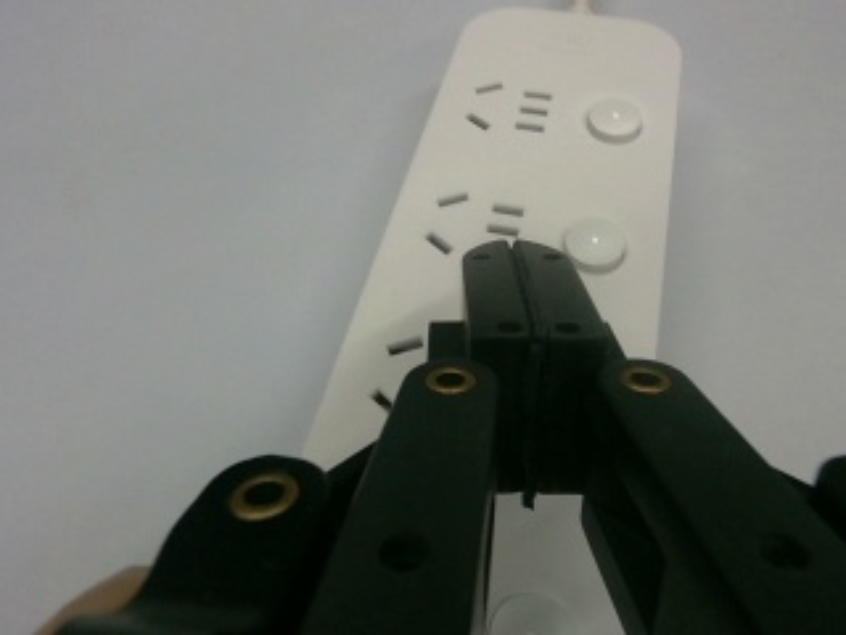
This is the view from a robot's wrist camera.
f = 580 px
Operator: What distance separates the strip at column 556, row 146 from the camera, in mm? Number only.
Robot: 158
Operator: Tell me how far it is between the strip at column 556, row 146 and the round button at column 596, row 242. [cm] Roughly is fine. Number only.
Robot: 4
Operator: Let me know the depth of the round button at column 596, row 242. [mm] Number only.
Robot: 138
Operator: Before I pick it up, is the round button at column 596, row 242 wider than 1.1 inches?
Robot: No
